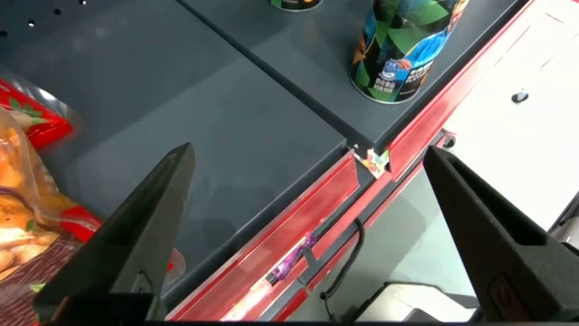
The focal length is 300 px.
From the look of it, point [381, 263] is one hundred eight centimetres from the camera.
Point [37, 98] sits twenty-three centimetres from the camera.
In this photo, of point [504, 244] and point [91, 57], the one closer to the camera is point [504, 244].
In this photo, of point [319, 129] and point [515, 109], the more distant one is point [515, 109].
In this image, the depth of point [312, 215] is roughly twenty-four centimetres.
